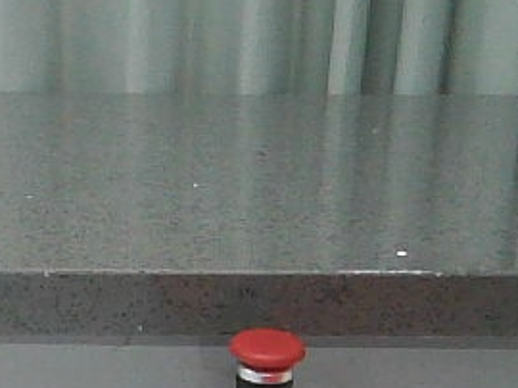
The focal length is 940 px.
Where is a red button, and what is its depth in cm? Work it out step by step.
Position in the image: (261, 348)
Edges: (231, 350), (304, 350)
Span in pixels = 304 - 231 = 73 px
True span: about 3.6 cm
Distance from the camera = focal length * true span / span in pixels = 940 * 3.6 / 73 = 46.4 cm
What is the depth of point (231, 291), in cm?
52.0
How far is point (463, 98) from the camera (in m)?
1.02
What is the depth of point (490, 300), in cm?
52.2
